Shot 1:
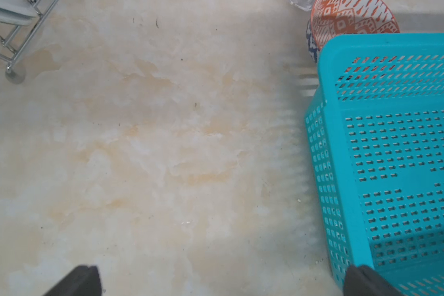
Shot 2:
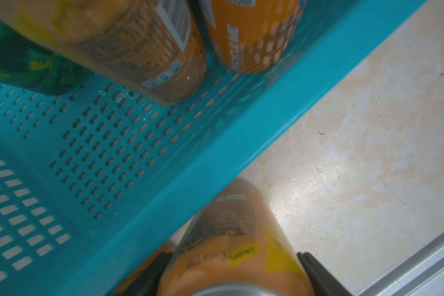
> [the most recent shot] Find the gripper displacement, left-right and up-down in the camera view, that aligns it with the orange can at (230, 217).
Approximately 0.1 centimeters right and 3.0 centimeters up.
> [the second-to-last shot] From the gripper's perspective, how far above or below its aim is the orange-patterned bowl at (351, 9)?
Target offset 5.2 centimeters up.
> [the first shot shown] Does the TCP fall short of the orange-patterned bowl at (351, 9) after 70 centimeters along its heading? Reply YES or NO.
NO
